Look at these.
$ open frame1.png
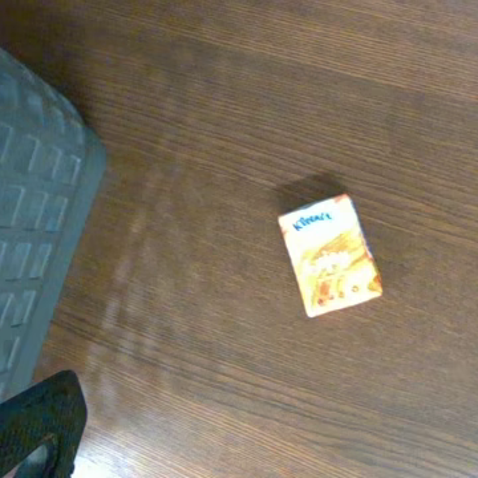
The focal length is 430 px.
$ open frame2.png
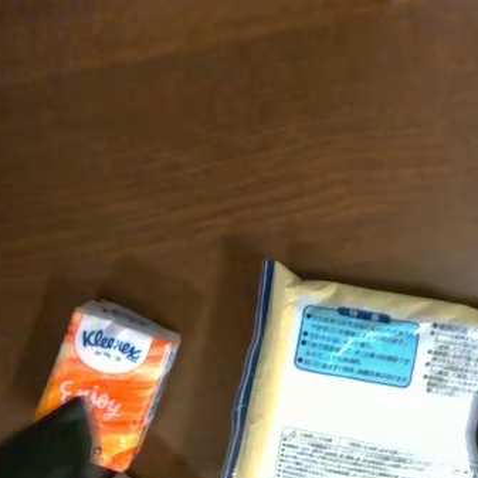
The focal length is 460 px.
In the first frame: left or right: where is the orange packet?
right
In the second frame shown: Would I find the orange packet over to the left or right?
left
